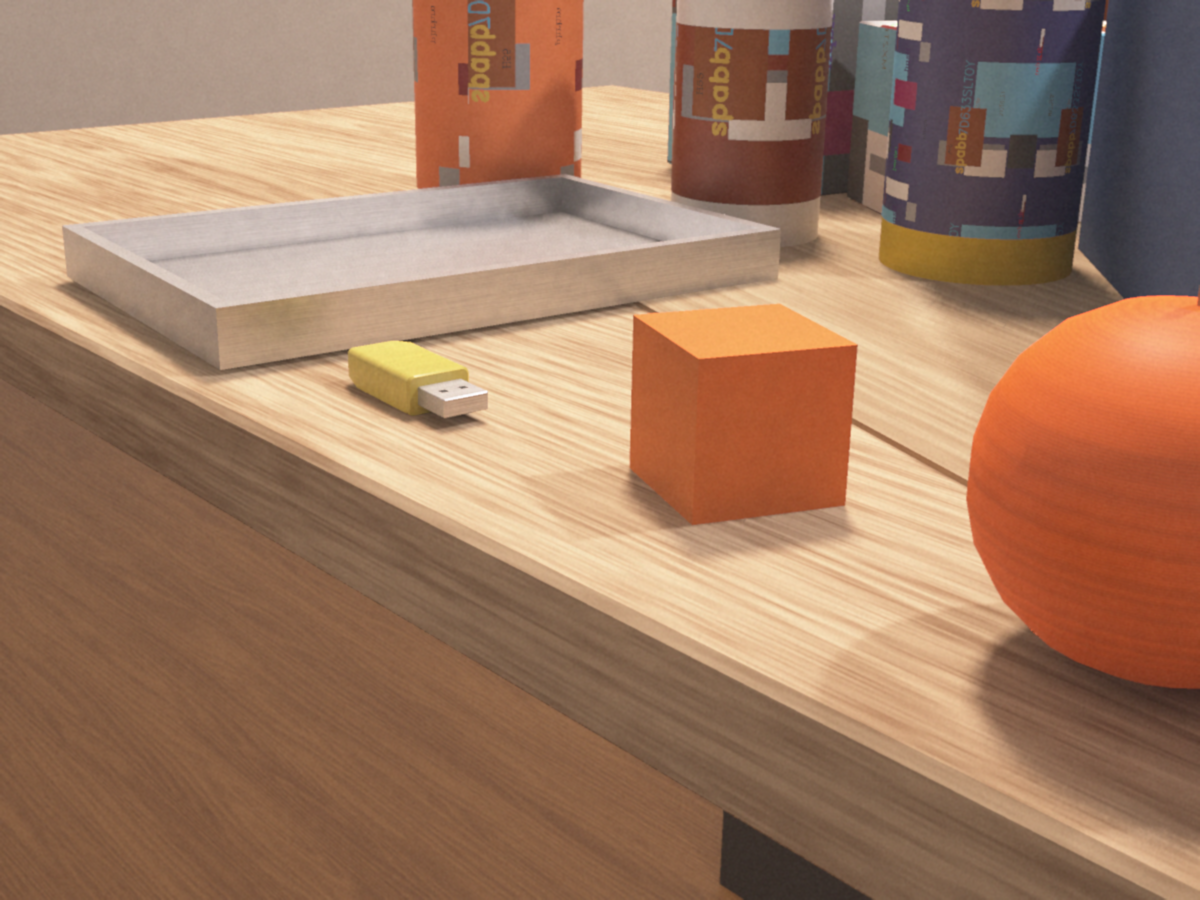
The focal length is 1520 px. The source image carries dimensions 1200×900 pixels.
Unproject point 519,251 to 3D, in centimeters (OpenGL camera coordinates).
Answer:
(-2.7, 6.6, -50.6)

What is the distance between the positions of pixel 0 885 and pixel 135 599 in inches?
23.32

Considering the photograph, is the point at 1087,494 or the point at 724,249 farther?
the point at 724,249

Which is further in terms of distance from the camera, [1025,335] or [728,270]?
[728,270]

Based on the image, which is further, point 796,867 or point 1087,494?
point 796,867

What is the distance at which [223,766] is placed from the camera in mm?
1543

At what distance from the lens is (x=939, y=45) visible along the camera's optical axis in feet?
1.539

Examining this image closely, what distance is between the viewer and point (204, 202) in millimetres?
602

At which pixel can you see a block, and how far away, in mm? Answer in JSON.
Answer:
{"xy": [741, 411], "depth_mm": 292}

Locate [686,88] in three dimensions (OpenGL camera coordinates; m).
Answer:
(0.030, 0.126, -0.527)

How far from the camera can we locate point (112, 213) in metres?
0.578

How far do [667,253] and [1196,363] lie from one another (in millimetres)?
261

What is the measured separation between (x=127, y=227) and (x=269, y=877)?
1013 mm

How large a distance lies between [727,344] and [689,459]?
0.077 feet

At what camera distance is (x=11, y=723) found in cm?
161.6

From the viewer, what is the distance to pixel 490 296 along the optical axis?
16.74 inches

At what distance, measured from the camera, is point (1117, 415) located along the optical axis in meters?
0.210

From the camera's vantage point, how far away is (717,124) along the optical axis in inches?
20.51
